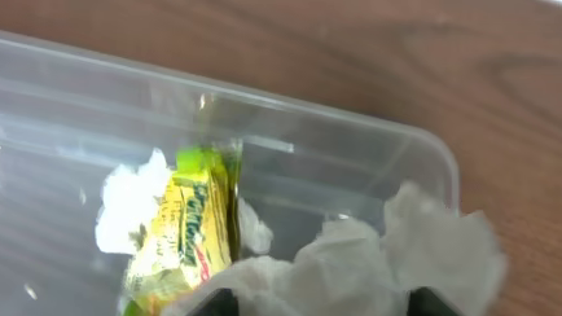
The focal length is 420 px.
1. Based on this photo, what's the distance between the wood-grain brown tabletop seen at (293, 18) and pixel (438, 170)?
approx. 21.2 centimetres
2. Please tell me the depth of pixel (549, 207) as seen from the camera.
approx. 27.2 centimetres
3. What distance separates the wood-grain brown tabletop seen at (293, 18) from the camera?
approx. 33.7 centimetres
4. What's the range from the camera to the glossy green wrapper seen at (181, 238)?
approx. 19.6 centimetres
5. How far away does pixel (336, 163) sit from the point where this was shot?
approx. 20.4 centimetres
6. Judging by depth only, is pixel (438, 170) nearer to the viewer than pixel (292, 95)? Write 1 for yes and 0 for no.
1
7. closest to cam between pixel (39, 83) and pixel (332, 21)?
pixel (39, 83)
